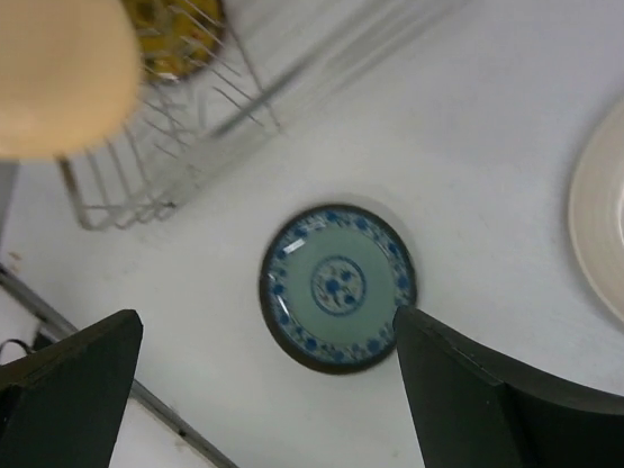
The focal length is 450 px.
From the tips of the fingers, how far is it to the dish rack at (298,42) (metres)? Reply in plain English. The dish rack at (298,42) is located 0.346 m from the end effector's fingertips.
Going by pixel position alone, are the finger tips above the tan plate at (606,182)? No.
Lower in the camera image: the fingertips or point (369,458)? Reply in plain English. Point (369,458) is lower in the camera image.
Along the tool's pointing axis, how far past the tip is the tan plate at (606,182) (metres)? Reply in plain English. Looking down the gripper's axis, the fingertips are behind the tan plate at (606,182) by 0.150 m.
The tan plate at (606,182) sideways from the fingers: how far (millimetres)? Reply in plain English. The left/right gap between the gripper fingers and the tan plate at (606,182) measures 227 mm right.
